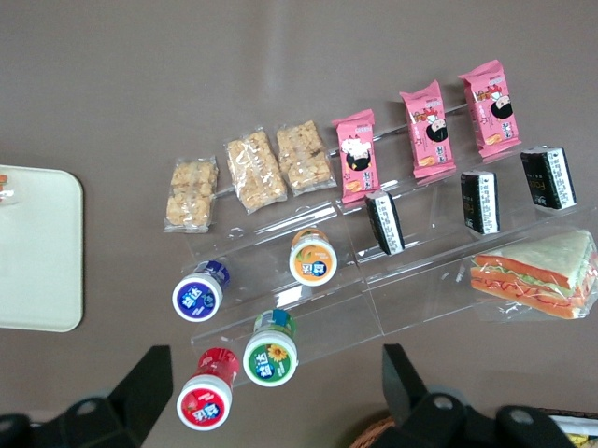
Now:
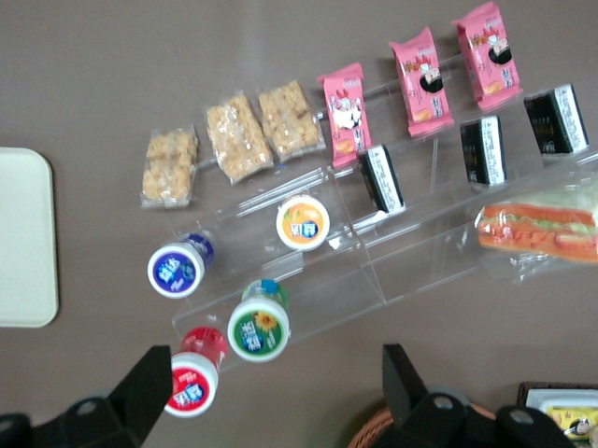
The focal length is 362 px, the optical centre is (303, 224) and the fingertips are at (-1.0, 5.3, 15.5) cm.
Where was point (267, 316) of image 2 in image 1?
[278, 349]
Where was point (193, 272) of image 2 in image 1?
[213, 300]
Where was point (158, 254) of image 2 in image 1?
[182, 283]
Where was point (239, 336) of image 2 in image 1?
[253, 365]
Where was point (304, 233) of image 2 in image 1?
[313, 272]
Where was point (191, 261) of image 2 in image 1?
[211, 291]
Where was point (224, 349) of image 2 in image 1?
[237, 370]
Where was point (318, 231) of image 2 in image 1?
[326, 270]
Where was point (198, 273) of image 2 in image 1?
[217, 301]
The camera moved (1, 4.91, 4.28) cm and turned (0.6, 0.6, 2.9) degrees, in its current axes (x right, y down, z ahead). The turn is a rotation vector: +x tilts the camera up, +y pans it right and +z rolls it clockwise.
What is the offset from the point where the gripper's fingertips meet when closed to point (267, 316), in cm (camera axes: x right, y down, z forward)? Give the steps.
Same point in image 1: (278, 349)
Lens distortion: small
Corrected for the turn = (278, 349) rotated by (-0.6, -0.6, -2.9) degrees = (281, 355)
Disparity in y = 355 − 316 = 39 px
Pixels from centre = 355 − 224 = 131 px
Depth = (focal length × move down − pixels from centre × move ahead) ÷ disparity = (362 × 4.91 − 131 × 4.28) ÷ 39 = (1777.42 − 560.68) ÷ 39 = 1216.74 ÷ 39 = 31.2 cm
Right of the camera = (x − centre x) × depth ÷ focal length = (267 − 303) × 31.2 ÷ 362 = -3.1 cm
Down from the camera = (y − centre y) × depth ÷ focal length = (316 − 224) × 31.2 ÷ 362 = 7.9 cm
Offset = (right, down, depth) − fingertips = (-3.1, 7.9, 31.2) − (-1.0, 5.3, 15.5) = (-2.1, 2.6, 15.7) cm
If I closed now, would that point be between the fingertips? no
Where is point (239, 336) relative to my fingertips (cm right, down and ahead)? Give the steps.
Same point in image 1: (253, 365)
Lens distortion: small
Corrected for the turn = (253, 365) rotated by (-0.6, -0.6, -2.9) degrees = (256, 372)
Disparity in y = 372 − 336 = 36 px
Pixels from centre = 372 − 224 = 148 px
Depth = (focal length × move down − pixels from centre × move ahead) ÷ disparity = (362 × 4.91 − 148 × 4.28) ÷ 36 = (1777.42 − 633.44) ÷ 36 = 1143.98 ÷ 36 = 31.8 cm
Right of the camera = (x − centre x) × depth ÷ focal length = (239 − 303) × 31.8 ÷ 362 = -5.6 cm
Down from the camera = (y − centre y) × depth ÷ focal length = (336 − 224) × 31.8 ÷ 362 = 9.8 cm
Offset = (right, down, depth) − fingertips = (-5.6, 9.8, 31.8) − (-1.0, 5.3, 15.5) = (-4.6, 4.5, 16.3) cm
If I closed now, would that point be between the fingertips? no
